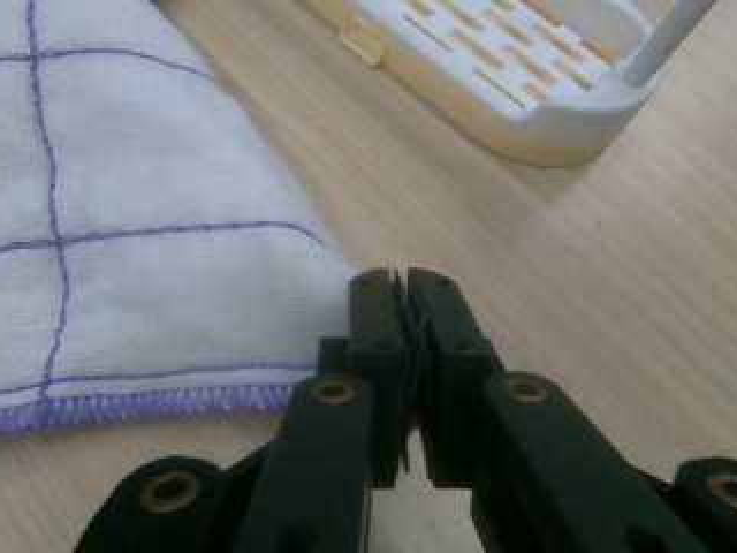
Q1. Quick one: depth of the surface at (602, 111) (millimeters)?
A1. about 146 millimeters

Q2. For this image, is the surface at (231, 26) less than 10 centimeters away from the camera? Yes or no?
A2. no

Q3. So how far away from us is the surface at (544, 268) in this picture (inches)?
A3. about 5.9 inches

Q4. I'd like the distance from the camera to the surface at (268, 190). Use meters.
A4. about 0.129 meters

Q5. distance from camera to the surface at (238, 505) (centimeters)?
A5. about 5.9 centimeters

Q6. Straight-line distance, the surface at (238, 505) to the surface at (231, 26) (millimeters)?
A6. about 167 millimeters

